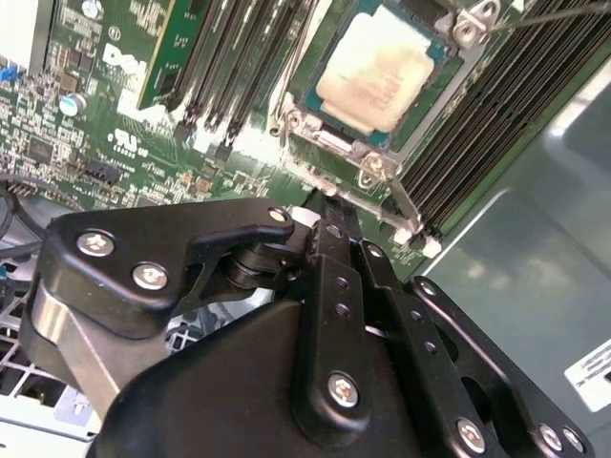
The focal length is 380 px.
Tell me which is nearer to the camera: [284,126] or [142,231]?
[142,231]

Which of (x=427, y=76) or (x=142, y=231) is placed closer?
(x=142, y=231)

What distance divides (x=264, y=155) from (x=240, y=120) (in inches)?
0.86

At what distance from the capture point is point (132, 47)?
0.17 m

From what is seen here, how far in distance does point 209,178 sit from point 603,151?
0.608ft

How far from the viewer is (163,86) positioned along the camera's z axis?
158mm

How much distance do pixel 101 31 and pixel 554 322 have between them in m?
0.23

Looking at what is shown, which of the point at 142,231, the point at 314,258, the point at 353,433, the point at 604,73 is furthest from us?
the point at 604,73

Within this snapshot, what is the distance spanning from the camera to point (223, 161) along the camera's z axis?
0.20 meters

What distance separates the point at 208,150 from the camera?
176 millimetres

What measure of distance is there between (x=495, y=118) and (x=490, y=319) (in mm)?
98

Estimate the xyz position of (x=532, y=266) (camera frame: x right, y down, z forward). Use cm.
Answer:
(10.2, 1.8, 16.8)

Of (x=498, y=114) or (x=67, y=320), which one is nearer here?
(x=67, y=320)

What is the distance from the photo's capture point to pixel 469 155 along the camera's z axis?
0.645 ft

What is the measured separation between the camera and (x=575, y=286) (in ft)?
0.48

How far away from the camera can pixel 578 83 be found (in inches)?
7.04

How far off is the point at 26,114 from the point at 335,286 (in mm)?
185

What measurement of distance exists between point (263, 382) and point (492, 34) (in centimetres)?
17.7

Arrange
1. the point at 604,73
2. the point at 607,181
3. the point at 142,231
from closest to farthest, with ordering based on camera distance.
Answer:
the point at 142,231
the point at 607,181
the point at 604,73

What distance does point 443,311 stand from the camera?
0.11 meters

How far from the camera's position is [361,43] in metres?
0.16

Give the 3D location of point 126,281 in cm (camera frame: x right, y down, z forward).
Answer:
(-3.1, 0.9, 6.5)

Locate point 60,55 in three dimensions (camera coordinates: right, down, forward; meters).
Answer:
(-0.109, -0.077, 0.168)
